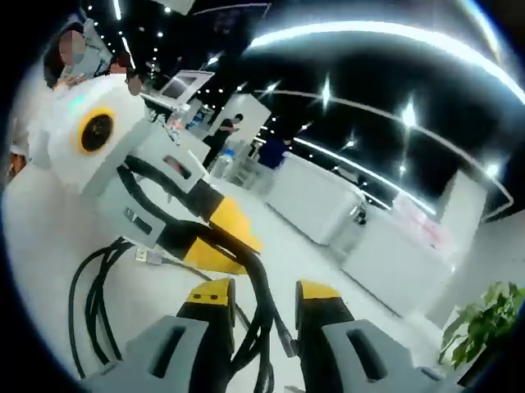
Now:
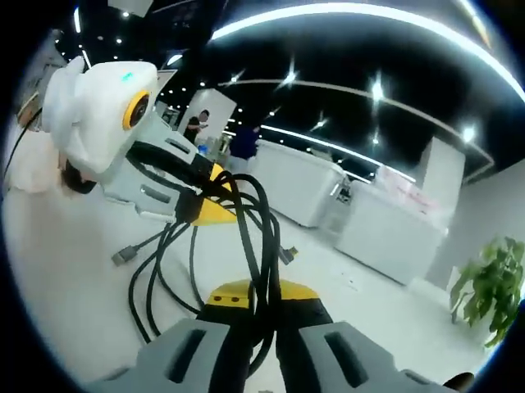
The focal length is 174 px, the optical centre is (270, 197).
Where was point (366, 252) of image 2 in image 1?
[370, 278]
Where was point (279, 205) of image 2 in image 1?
[295, 218]
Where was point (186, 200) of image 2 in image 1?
moved
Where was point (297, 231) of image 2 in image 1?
[308, 246]
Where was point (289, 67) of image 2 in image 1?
[325, 83]
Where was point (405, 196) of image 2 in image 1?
[419, 227]
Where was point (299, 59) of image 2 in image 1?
[334, 76]
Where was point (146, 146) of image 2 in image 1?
moved
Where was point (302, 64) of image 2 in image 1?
[337, 81]
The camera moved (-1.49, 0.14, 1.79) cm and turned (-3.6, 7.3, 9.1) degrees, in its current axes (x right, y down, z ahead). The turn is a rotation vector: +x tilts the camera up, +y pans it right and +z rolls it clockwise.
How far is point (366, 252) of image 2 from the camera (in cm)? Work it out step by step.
Match in image 1: (370, 278)
Lens distortion: too large to triangulate
Estimated depth ≈ 49.9 cm
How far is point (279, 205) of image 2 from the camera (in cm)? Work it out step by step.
Match in image 1: (295, 218)
Lens distortion: small
Corrected for the turn = (295, 218) rotated by (3.6, -7.3, -9.1) degrees = (275, 204)
Shift in x = 275 − 279 = -4 px, too small to triangulate
Estimated depth ≈ 74.0 cm
